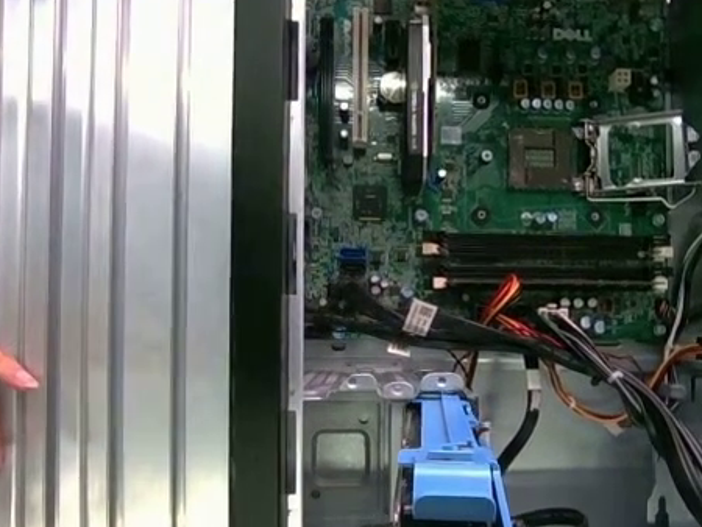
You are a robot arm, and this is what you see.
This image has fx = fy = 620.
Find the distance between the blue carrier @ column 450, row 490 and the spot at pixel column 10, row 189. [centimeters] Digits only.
39.2
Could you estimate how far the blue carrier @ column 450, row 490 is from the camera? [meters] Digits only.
0.123
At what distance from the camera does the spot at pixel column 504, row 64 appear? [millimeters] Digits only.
404
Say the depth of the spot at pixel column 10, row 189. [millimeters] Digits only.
420
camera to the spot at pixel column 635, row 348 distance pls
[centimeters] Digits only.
39.0
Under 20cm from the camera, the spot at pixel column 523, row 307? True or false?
False.
